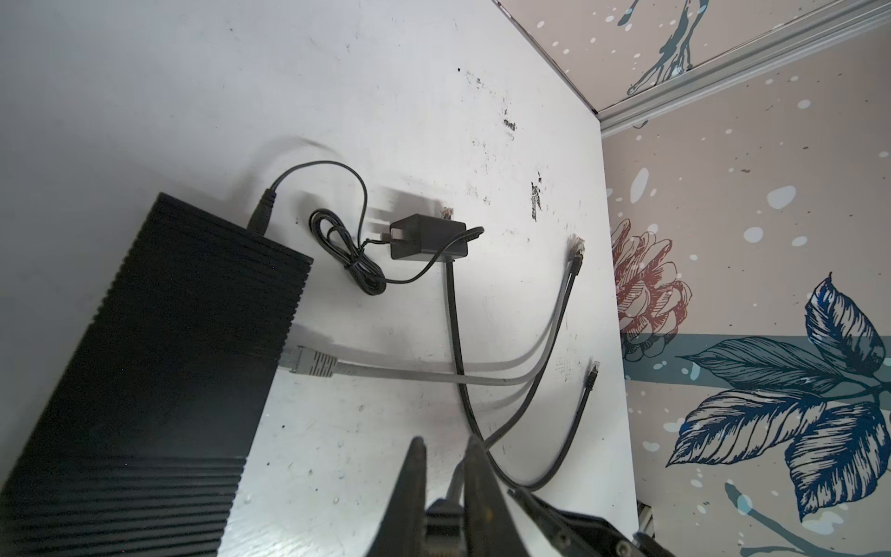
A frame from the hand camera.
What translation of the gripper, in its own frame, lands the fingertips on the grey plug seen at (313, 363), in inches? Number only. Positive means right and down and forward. [-2.7, 1.1, 2.7]
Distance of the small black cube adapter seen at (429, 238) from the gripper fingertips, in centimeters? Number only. 14.1
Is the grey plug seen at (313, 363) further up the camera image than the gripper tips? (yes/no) Yes
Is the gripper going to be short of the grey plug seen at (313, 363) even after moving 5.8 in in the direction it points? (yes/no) No
